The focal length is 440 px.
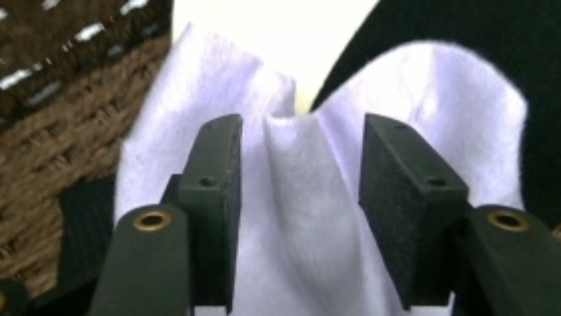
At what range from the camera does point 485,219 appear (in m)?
0.07

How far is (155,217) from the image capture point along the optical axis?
0.239 feet

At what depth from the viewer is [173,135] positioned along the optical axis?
0.389ft

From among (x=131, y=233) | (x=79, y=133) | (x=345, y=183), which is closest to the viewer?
(x=131, y=233)

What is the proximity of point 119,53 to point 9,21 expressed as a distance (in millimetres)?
41

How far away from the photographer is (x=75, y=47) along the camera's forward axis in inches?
5.80

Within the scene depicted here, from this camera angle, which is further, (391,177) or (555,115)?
(555,115)

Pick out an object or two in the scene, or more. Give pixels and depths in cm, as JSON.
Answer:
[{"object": "lavender cloth", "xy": [313, 235], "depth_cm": 11.2}]

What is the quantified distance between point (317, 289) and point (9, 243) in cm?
10.8

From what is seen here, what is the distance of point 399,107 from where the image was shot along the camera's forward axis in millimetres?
120

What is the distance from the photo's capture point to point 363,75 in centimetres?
11.9

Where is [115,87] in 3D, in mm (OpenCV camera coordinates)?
(-60, -26, 153)

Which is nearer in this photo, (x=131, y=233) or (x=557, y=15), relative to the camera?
(x=131, y=233)

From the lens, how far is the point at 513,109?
0.10 meters

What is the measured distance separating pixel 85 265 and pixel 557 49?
0.479ft

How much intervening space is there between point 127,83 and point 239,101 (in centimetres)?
5.4

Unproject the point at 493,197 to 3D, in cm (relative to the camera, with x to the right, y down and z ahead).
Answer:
(5.2, 0.9, 11.1)

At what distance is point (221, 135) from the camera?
0.298 ft
